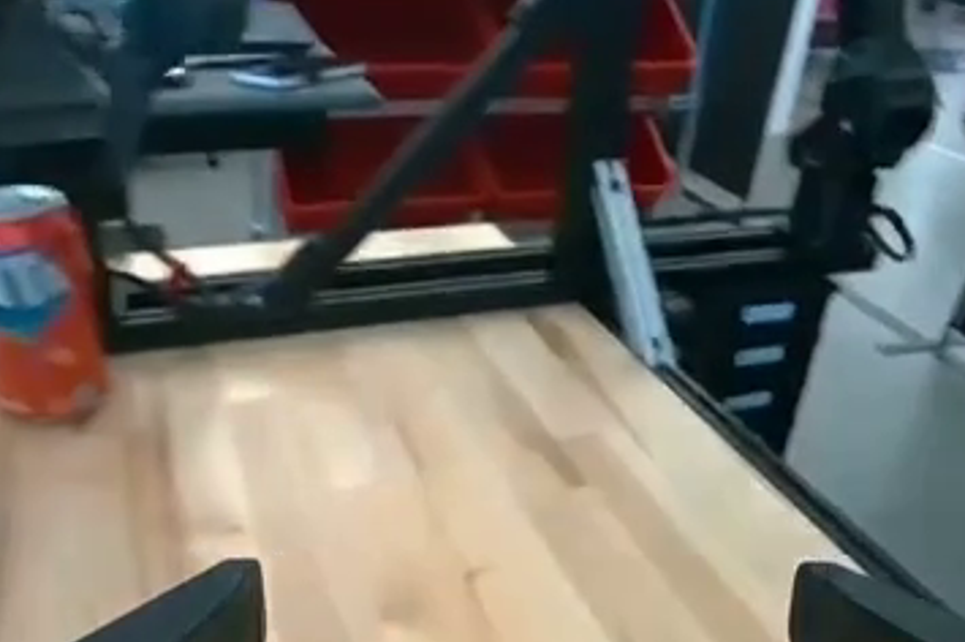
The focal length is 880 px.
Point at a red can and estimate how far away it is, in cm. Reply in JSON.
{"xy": [20, 248], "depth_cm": 45.0}
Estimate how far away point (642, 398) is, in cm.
55.5
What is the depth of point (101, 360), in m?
0.52
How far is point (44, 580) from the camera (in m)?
0.40
